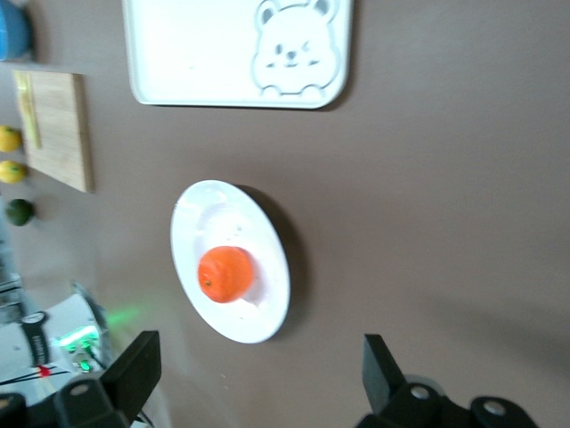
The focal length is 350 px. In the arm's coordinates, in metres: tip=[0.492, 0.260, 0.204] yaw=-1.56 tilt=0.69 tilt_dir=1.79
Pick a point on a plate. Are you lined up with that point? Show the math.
Plate: at (267, 308)
Spot straight below the gripper: (416, 233)
Gap right in the image ≈ -0.174 m
Gap up in the image ≈ -0.127 m
Image right, in the arm's axes = (cos(yaw), sin(yaw)) = (cos(-1.56), sin(-1.56)) = (0.011, -1.000)
Image up, in the arm's axes = (-sin(yaw), cos(yaw)) = (1.000, 0.011)
Move = gap right × image right + gap up × image up = -0.174 × (0.011, -1.000) + (-0.127) × (1.000, 0.011) = (-0.129, 0.173) m
Target = tip + move = (0.492, 0.260) + (-0.129, 0.173) = (0.363, 0.433) m
Distance to move = √((-0.129)² + 0.173²) = 0.216 m
Lined up (within 0.02 m)? 0.216 ≥ 0.02, so no
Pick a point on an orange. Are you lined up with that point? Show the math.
Orange: at (225, 274)
Spot straight below the gripper: (416, 233)
Gap right in the image ≈ -0.211 m
Gap up in the image ≈ -0.078 m
Image right, in the arm's axes = (cos(yaw), sin(yaw)) = (cos(-1.56), sin(-1.56)) = (0.011, -1.000)
Image up, in the arm's axes = (-sin(yaw), cos(yaw)) = (1.000, 0.011)
Move = gap right × image right + gap up × image up = -0.211 × (0.011, -1.000) + (-0.078) × (1.000, 0.011) = (-0.080, 0.210) m
Target = tip + move = (0.492, 0.260) + (-0.080, 0.210) = (0.412, 0.470) m
Distance to move = √((-0.080)² + 0.210²) = 0.225 m
Lined up (within 0.02 m)? 0.225 ≥ 0.02, so no
